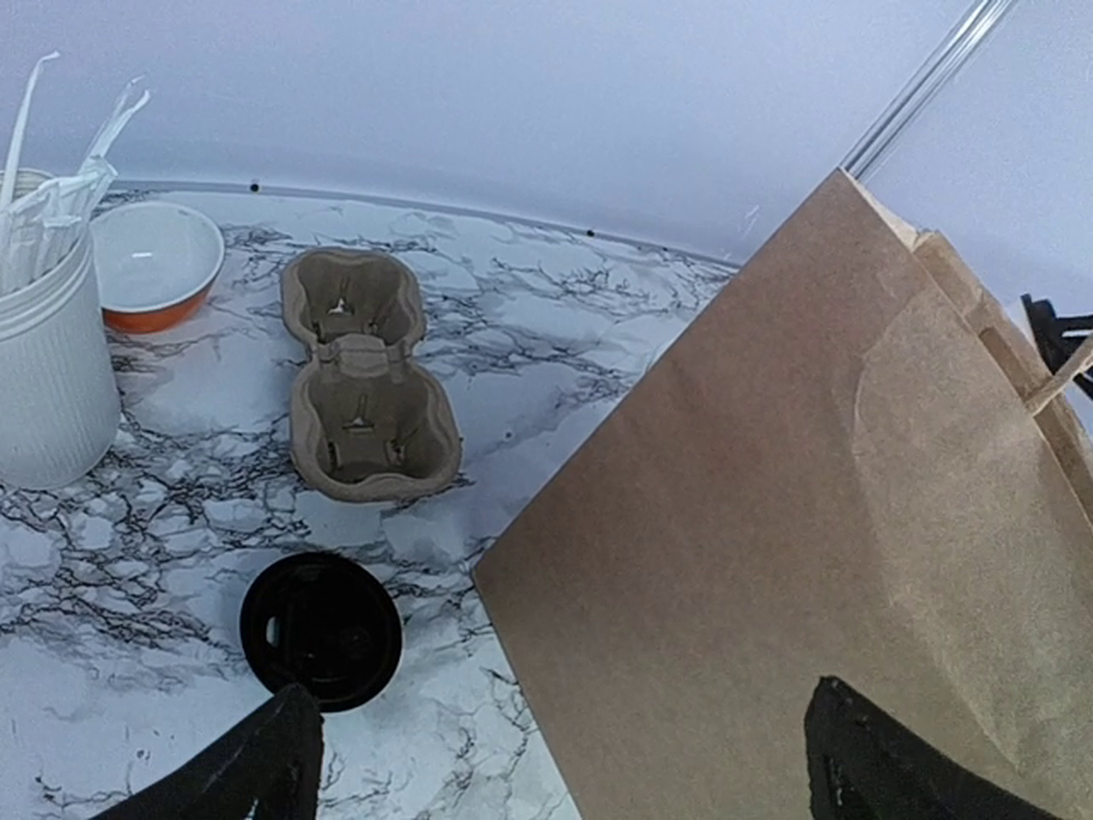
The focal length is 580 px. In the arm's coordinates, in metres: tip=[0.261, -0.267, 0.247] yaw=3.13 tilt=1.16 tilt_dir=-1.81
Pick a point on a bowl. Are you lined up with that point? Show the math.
Bowl: pixel (157, 248)
Where the gripper would land if it went straight down: (361, 771)
Error right in the picture ≈ -0.230 m
Error up in the picture ≈ 0.303 m
Picture right, in the arm's axes = (cos(yaw), sin(yaw)) = (cos(3.13), sin(3.13)) = (-1.000, 0.012)
Picture up, in the arm's axes = (-sin(yaw), cos(yaw)) = (-0.012, -1.000)
Move = error right * picture right + error up * picture up = -0.230 * (-1.000, 0.012) + 0.303 * (-0.012, -1.000) = (0.226, -0.306) m
New position = tip + move = (0.261, -0.267) + (0.226, -0.306) = (0.487, -0.573) m
Distance to move = sqrt(0.226^2 + (-0.306)^2) = 0.380 m
Lined up (within 0.02 m)? 0.380 >= 0.02, so no
